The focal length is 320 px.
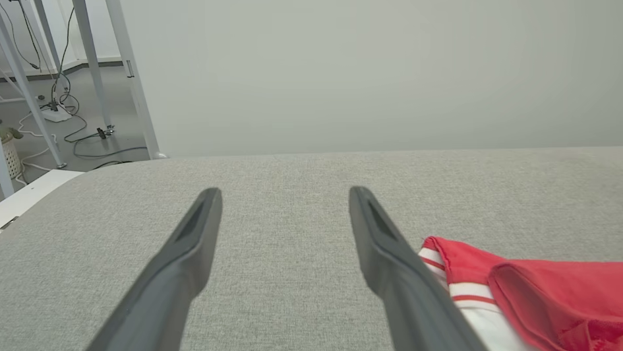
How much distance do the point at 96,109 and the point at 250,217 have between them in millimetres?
1922

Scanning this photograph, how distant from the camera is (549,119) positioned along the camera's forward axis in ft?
2.215

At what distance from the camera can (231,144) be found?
71.5 cm

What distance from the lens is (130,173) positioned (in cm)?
42.5

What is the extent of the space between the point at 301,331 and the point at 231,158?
29.5cm

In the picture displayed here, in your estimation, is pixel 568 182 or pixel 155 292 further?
pixel 568 182

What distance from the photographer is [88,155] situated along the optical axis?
4.170 feet

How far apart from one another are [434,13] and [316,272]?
516mm

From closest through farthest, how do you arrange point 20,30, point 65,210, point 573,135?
point 65,210 → point 573,135 → point 20,30

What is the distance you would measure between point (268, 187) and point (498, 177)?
0.865 feet

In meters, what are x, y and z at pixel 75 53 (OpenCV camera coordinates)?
(-1.947, -1.015, 2.417)

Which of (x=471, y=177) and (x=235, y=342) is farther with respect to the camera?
(x=471, y=177)

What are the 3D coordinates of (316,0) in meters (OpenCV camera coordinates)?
(0.008, -0.304, 0.562)

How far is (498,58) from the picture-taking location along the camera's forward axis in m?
0.614

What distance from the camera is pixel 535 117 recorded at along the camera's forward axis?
672 millimetres

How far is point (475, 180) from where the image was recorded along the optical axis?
1.268ft

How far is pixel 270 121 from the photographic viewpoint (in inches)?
26.89

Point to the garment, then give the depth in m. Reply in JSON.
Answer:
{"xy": [595, 305], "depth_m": 0.211}
